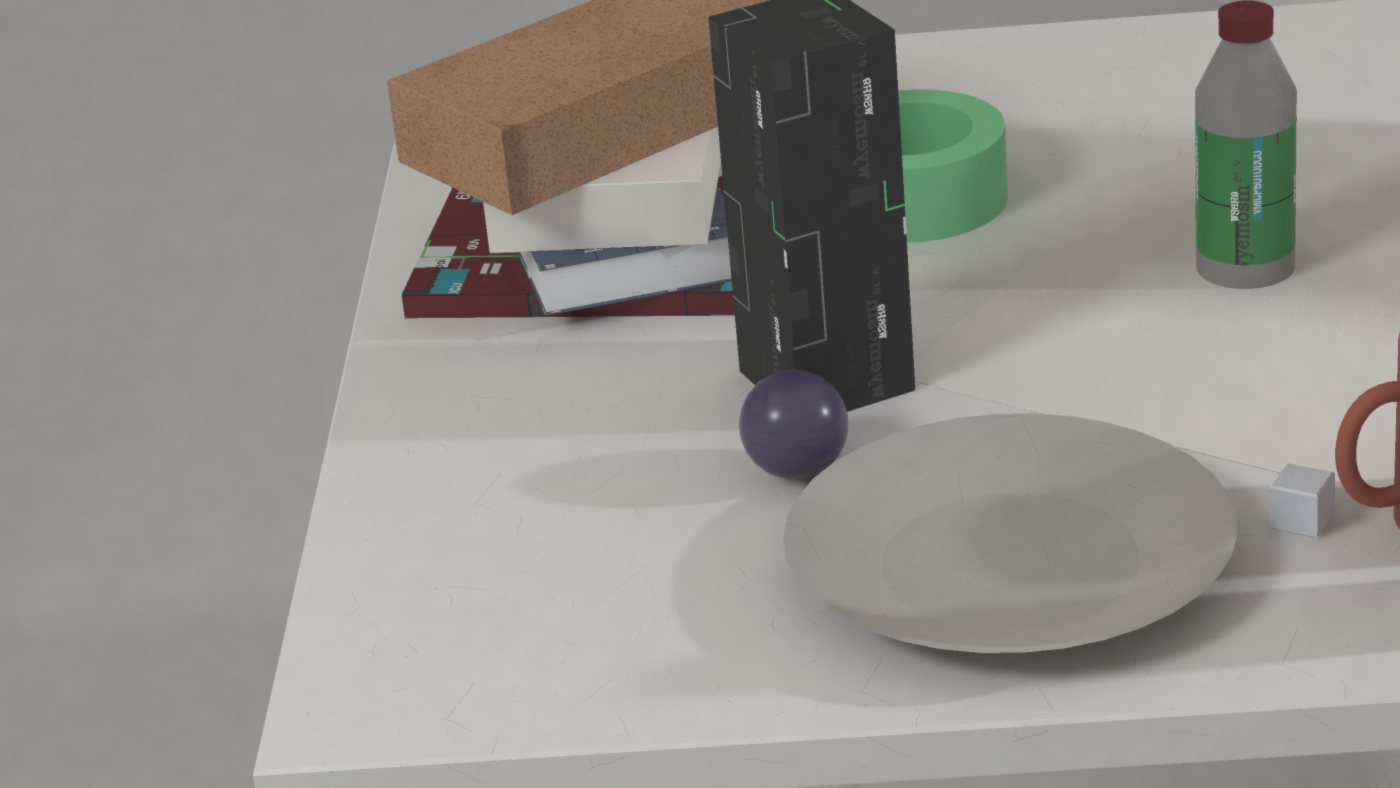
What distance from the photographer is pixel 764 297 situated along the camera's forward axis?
65.18 inches

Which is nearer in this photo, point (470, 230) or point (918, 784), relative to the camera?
point (470, 230)

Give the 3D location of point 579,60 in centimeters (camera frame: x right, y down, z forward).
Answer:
(-6.9, -19.0, 177.1)

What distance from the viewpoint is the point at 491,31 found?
436.1cm

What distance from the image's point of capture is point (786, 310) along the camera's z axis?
64.27 inches

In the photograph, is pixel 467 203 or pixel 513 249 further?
pixel 467 203

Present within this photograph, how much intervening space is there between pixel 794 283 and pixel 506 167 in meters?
0.190

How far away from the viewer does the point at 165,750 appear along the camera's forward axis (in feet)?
9.481

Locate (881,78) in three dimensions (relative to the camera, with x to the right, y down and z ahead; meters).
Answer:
(0.093, -0.162, 1.591)

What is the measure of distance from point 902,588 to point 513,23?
2.959m

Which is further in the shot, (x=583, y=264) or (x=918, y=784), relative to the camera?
(x=918, y=784)

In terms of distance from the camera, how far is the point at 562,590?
154.0 cm

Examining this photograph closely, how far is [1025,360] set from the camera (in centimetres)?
170.4

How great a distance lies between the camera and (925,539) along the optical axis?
5.071 ft

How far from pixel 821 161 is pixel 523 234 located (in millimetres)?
237

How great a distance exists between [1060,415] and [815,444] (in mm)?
129

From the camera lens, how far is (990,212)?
6.088ft
